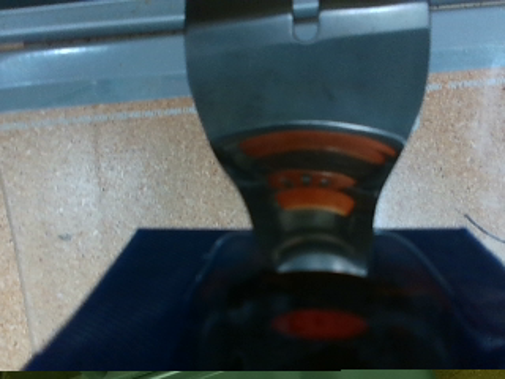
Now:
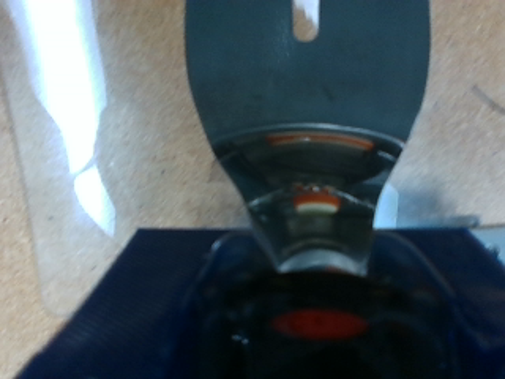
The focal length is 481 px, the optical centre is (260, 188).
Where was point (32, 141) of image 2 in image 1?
[41, 270]
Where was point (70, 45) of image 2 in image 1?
[79, 181]
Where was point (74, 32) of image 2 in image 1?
[83, 170]
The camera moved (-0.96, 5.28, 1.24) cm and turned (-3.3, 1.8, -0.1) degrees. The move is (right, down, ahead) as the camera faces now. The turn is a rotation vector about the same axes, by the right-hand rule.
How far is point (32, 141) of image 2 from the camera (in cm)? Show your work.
Same point in image 1: (41, 270)
Lens distortion: small
Corrected for the turn = (41, 270) rotated by (3.3, -1.8, 0.1) degrees = (24, 242)
Parallax in y = 242 - 141 = 101 px
Pixels from centre = 242 - 188 = 54 px
Depth = (focal length * move down - pixels from centre * move ahead) / parallax = (481 * 5.28 - 54 * 1.24) / 101 = (2539.68 - 66.96) / 101 = 2472.72 / 101 = 24.5 cm
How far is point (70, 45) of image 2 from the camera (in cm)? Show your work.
Same point in image 1: (79, 181)
Lens distortion: small
Corrected for the turn = (79, 181) rotated by (3.3, -1.8, 0.1) degrees = (61, 153)
Parallax in y = 153 - 45 = 108 px
Pixels from centre = 153 - 188 = -35 px
Depth = (focal length * move down - pixels from centre * move ahead) / parallax = (481 * 5.28 - (-35) * 1.24) / 108 = (2539.68 - (-43.4)) / 108 = 2583.08 / 108 = 23.9 cm
